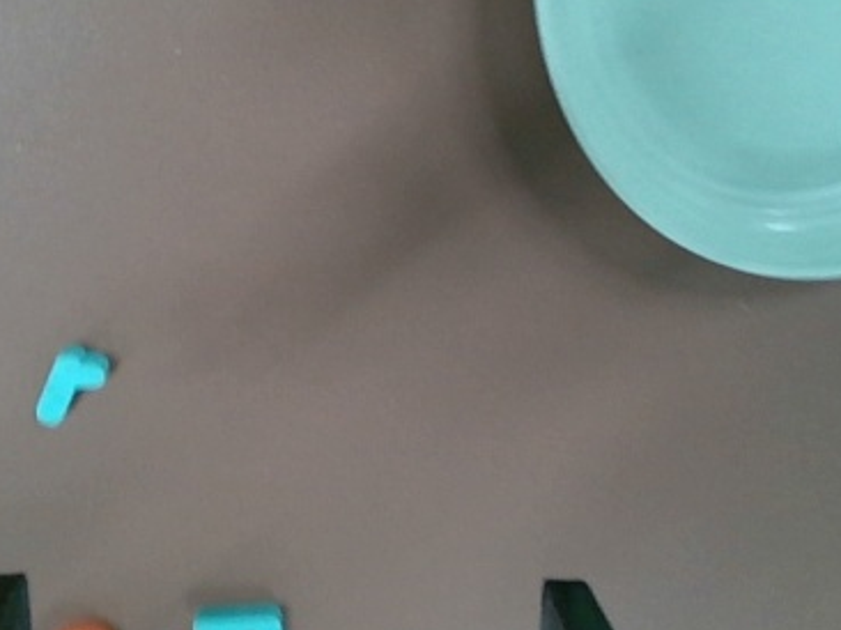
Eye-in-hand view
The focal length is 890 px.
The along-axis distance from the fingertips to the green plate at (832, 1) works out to 4.8 inches.
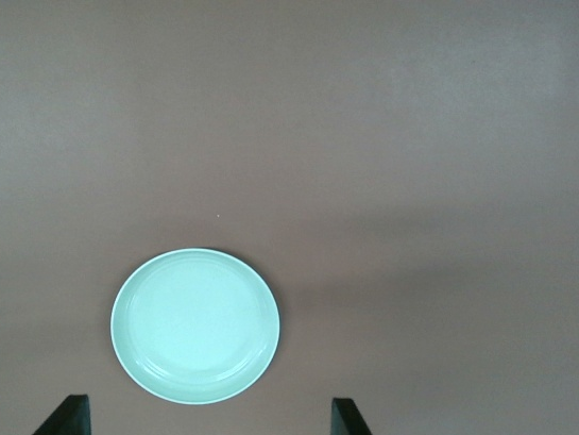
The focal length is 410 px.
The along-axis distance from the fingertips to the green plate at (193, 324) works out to 13.2 inches.
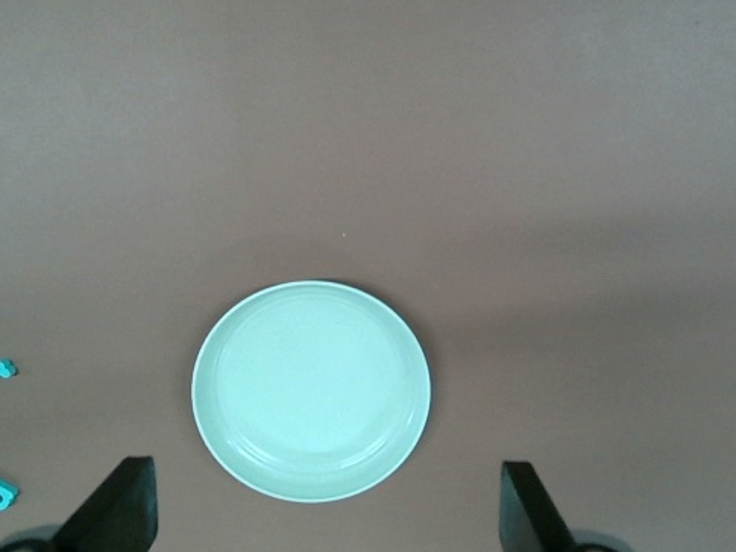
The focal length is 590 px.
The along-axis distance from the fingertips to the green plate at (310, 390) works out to 13.3 inches.
